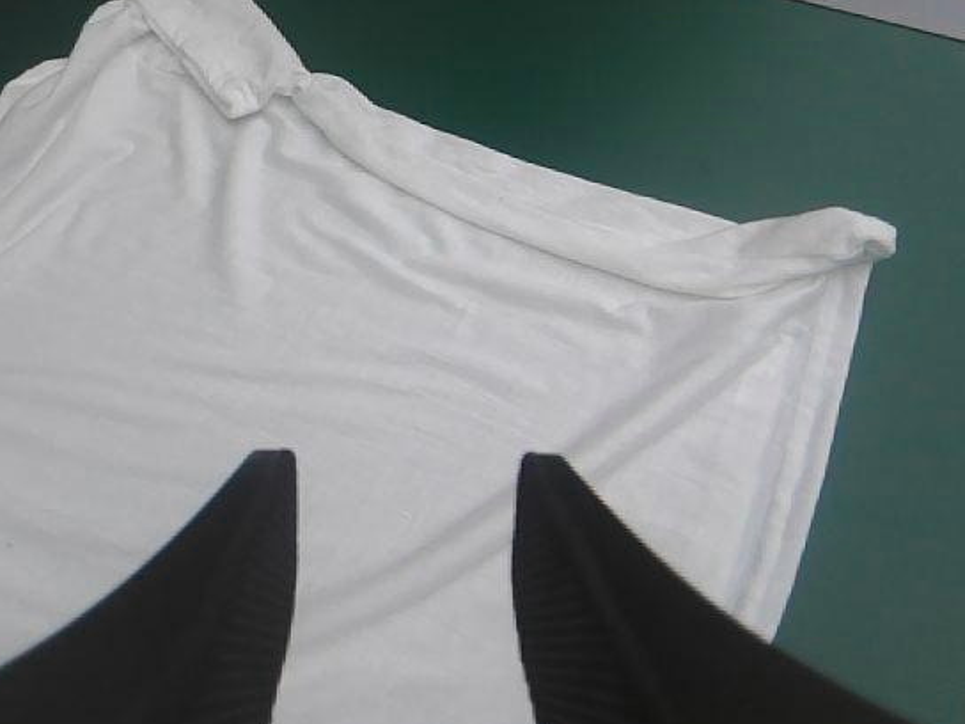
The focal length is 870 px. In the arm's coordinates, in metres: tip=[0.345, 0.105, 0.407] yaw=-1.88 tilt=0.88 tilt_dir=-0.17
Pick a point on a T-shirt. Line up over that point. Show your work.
T-shirt: at (190, 258)
Where the gripper would land: (510, 693)
Error right in the picture: about -0.185 m
Error up in the picture: about 0.244 m
Picture right, in the arm's axes = (cos(yaw), sin(yaw)) = (cos(-1.88), sin(-1.88)) = (-0.304, -0.953)
Picture up, in the arm's axes = (-sin(yaw), cos(yaw)) = (0.953, -0.304)
Move = error right * picture right + error up * picture up = -0.185 * (-0.304, -0.953) + 0.244 * (0.953, -0.304) = (0.289, 0.102) m
Goal = tip + move = (0.345, 0.105) + (0.289, 0.102) = (0.634, 0.207) m
Length of the move = sqrt(0.289^2 + 0.102^2) = 0.306 m
Lined up to begin with (within 0.02 m)? 0.306 >= 0.02, so no
